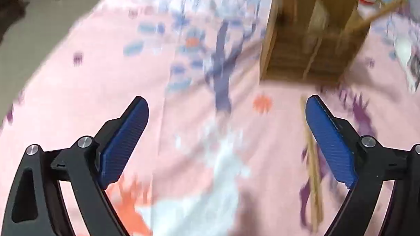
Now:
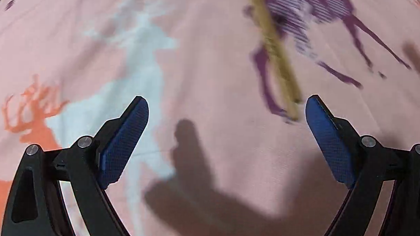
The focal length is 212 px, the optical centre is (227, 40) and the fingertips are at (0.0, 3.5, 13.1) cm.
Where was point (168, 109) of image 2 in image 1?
[239, 220]
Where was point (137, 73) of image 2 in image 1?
[219, 191]
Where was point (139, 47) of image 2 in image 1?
[222, 171]
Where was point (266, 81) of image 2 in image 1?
[304, 208]
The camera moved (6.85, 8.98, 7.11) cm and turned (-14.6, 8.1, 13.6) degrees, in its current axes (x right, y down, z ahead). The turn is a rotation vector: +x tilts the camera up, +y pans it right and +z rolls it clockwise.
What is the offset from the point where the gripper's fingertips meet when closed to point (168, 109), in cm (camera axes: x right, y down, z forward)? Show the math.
Same point in image 1: (239, 220)
Lens distortion: too large to triangulate
Estimated depth ≈ 14.4 cm
Right of the camera ≈ -4.3 cm
Down from the camera ≈ 5.0 cm
Offset = (right, down, depth) − fingertips = (-4.3, 5.0, 14.4) − (0.0, 3.5, 13.1) = (-4.3, 1.5, 1.3) cm
Is that point where the fingertips would close? no
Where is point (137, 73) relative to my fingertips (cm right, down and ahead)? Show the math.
Same point in image 1: (219, 191)
Lens distortion: too large to triangulate
Estimated depth ≈ 16.0 cm
Right of the camera ≈ -7.4 cm
Down from the camera ≈ 2.7 cm
Offset = (right, down, depth) − fingertips = (-7.4, 2.7, 16.0) − (0.0, 3.5, 13.1) = (-7.4, -0.8, 2.9) cm
Is that point where the fingertips would close? no
